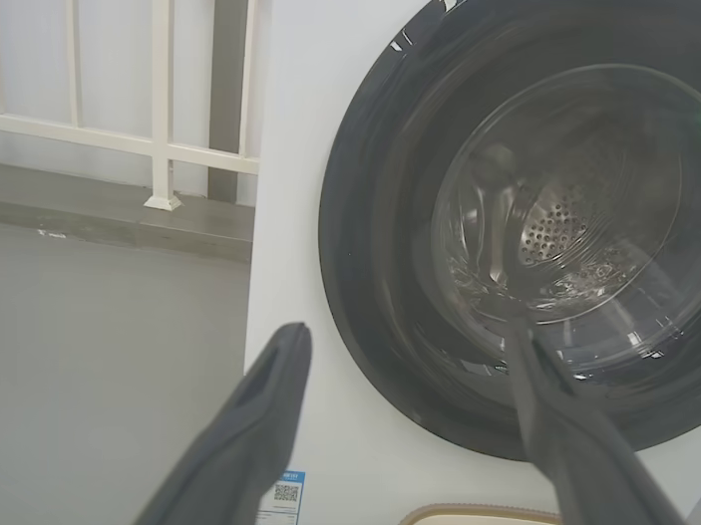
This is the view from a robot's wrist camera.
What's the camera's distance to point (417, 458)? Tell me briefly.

The photo places point (417, 458) at a depth of 0.540 meters.

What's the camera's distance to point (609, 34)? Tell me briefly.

The photo places point (609, 34) at a depth of 0.331 meters.

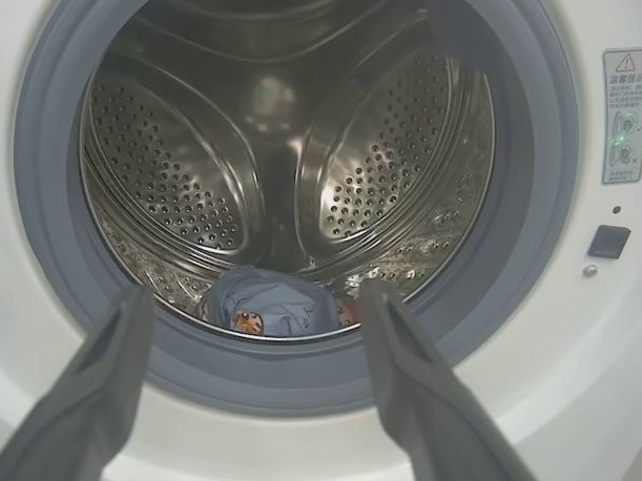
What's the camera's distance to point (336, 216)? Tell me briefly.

The photo places point (336, 216) at a depth of 0.661 meters.

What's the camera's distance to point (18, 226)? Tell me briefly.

The photo places point (18, 226) at a depth of 0.279 meters.

